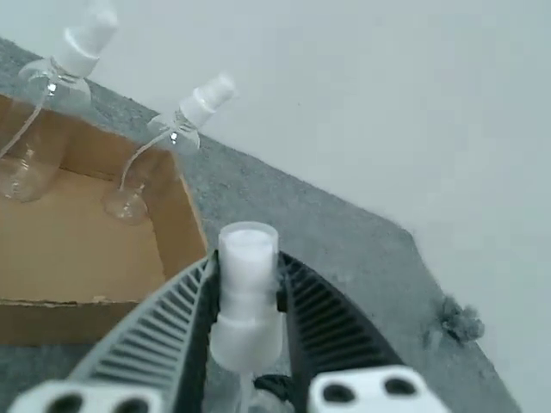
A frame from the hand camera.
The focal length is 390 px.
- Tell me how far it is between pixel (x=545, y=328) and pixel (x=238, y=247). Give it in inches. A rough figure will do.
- 26 inches
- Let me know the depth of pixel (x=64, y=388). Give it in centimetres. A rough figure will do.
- 8 centimetres
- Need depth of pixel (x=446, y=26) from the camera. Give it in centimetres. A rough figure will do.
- 49 centimetres
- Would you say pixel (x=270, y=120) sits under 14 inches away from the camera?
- no
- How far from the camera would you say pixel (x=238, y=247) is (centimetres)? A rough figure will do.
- 13 centimetres
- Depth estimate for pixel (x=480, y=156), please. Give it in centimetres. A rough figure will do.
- 69 centimetres
